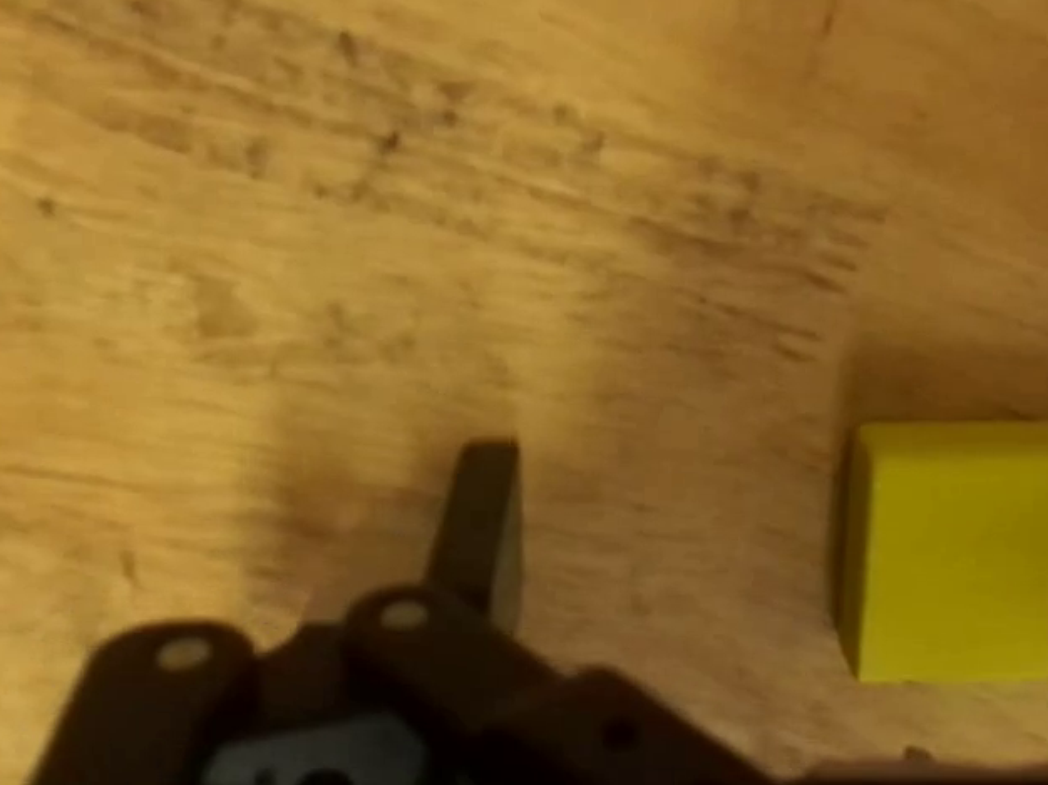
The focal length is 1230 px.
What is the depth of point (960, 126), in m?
0.143
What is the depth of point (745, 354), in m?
0.151
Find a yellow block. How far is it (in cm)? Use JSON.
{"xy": [971, 491], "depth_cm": 14.8}
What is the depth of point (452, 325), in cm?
14.7
